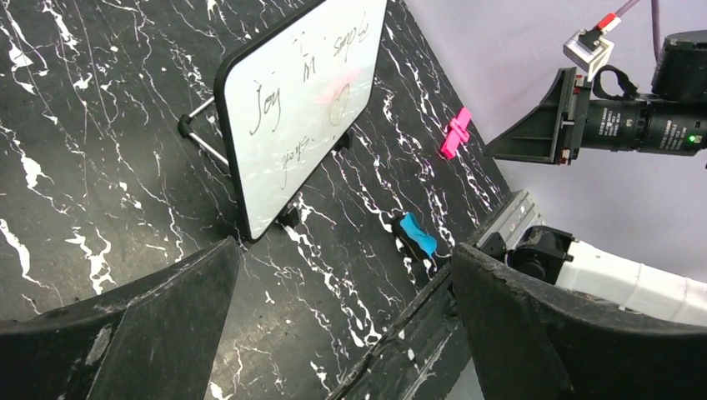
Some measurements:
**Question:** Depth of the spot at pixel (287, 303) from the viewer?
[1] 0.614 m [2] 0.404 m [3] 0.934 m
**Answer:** [2]

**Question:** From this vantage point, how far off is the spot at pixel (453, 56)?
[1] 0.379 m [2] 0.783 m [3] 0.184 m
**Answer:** [2]

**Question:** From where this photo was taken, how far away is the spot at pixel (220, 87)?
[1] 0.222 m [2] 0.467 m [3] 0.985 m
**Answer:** [1]

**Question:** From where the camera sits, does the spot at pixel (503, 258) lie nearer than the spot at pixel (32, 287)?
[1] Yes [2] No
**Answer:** [2]

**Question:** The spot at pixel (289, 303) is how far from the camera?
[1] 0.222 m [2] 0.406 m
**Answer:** [2]

